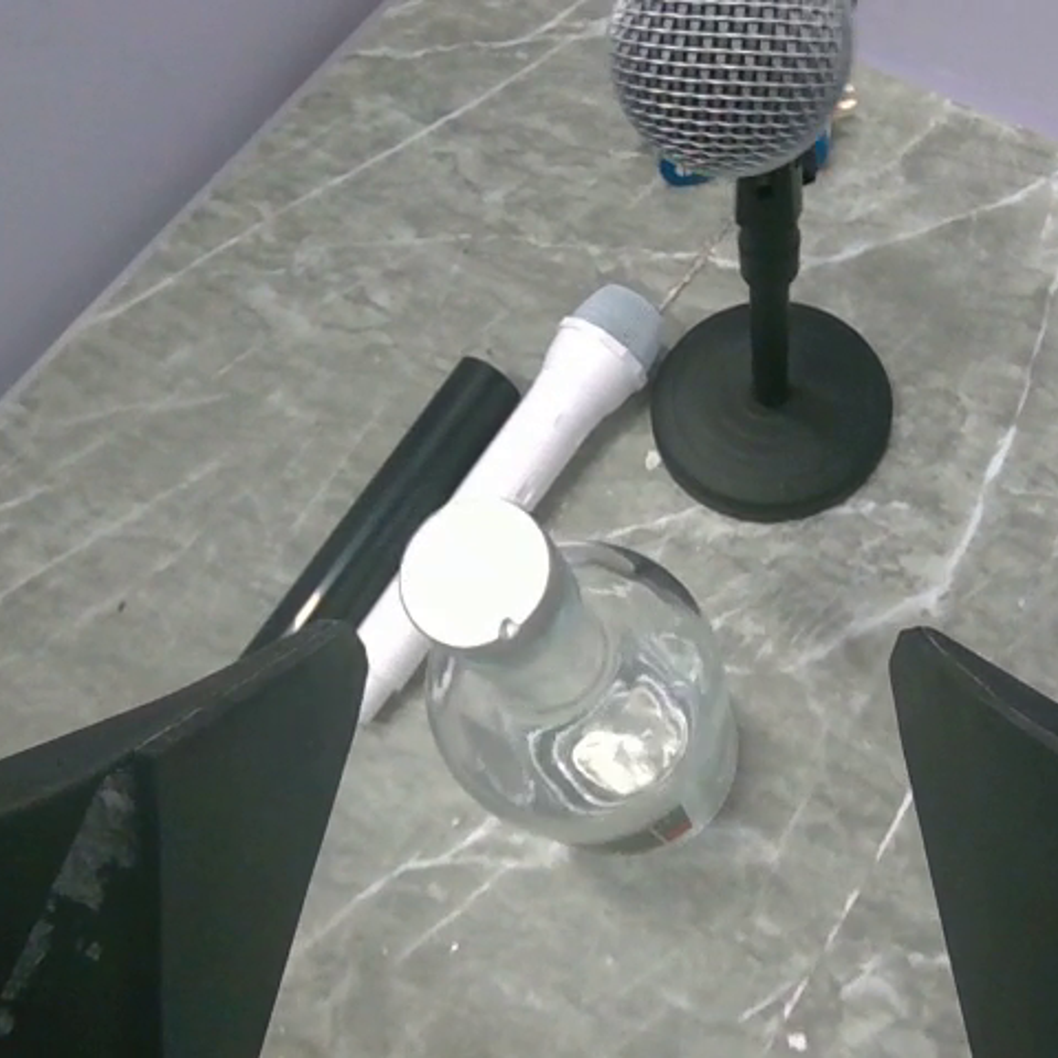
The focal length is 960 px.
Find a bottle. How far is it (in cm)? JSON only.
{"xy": [583, 726], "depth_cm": 25.7}
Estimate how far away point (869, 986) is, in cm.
37.4
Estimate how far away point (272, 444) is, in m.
0.494
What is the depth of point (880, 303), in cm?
48.8
